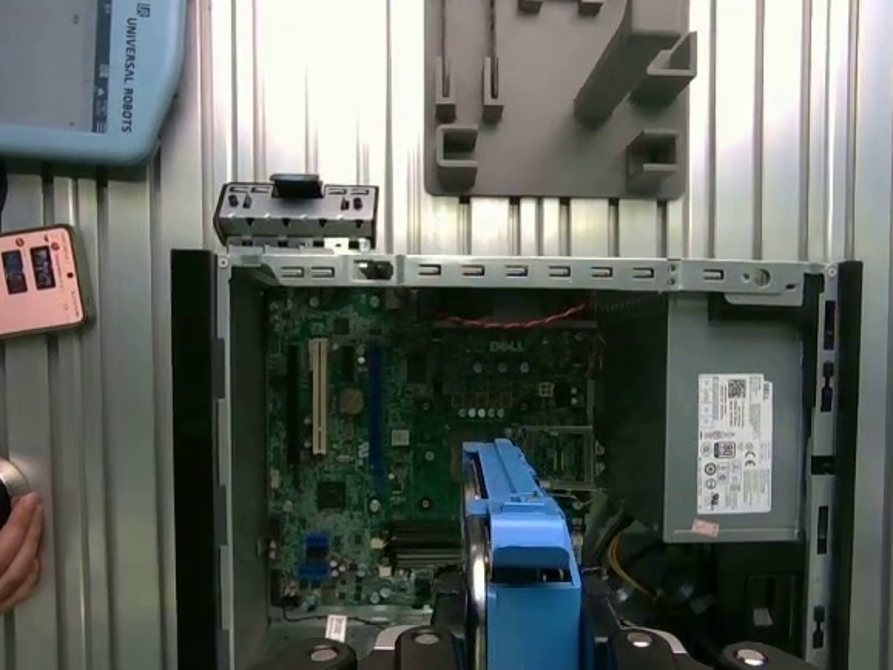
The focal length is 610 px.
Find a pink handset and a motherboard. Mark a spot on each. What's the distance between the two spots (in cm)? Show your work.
Pink handset: at (31, 281), depth ≈ 45.0 cm
Motherboard: at (381, 382), depth ≈ 46.2 cm
Gap in the image plane ≈ 27.1 cm
Depth gap = 46.2 - 45.0 = 1.2 cm
Distance = √(gap in the image plane² + depth gap²) = √(27.1² + 1.2²) = 27.1 cm
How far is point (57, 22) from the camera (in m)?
0.43
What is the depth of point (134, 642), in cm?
47.4
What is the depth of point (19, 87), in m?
0.43
